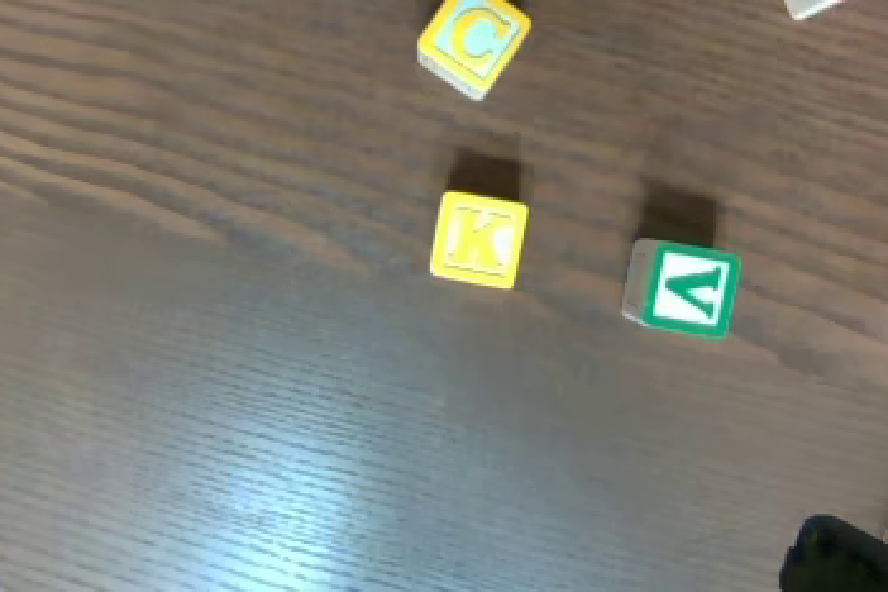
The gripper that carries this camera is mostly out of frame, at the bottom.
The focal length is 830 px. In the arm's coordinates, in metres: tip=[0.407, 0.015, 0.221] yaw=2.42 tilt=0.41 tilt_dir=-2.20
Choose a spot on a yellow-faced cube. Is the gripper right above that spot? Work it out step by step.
Yellow-faced cube: at (476, 31)
Where the gripper would land: (397, 335)
Error right in the image: about 0.026 m
Error up in the image: about 0.110 m
Image right, in the arm's axes = (cos(yaw), sin(yaw)) = (cos(2.42), sin(2.42)) = (-0.751, 0.661)
Image up, in the arm's axes = (-sin(yaw), cos(yaw)) = (-0.661, -0.751)
Move = error right * image right + error up * image up = 0.026 * (-0.751, 0.661) + 0.110 * (-0.661, -0.751) = (-0.092, -0.065) m
Goal = tip + move = (0.407, 0.015) + (-0.092, -0.065) = (0.315, -0.050) m
Distance to move = sqrt((-0.092)^2 + (-0.065)^2) = 0.113 m
Lined up (within 0.02 m)? 0.113 >= 0.02, so no
